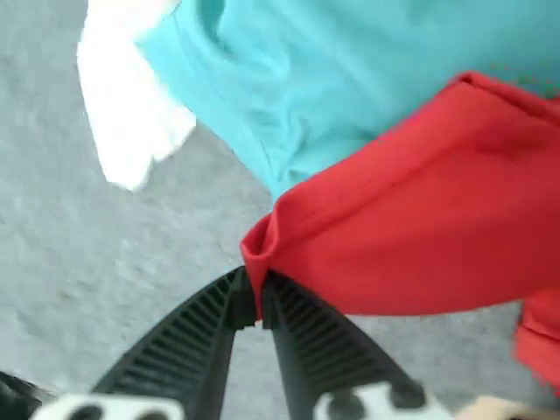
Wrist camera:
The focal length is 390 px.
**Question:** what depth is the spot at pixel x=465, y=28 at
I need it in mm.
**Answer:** 146

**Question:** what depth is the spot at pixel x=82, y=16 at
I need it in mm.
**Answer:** 246

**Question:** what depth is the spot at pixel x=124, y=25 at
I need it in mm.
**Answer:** 186

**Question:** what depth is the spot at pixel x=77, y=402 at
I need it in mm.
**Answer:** 71

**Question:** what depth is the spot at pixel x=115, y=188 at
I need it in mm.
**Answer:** 253

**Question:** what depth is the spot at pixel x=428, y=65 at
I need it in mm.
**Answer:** 140

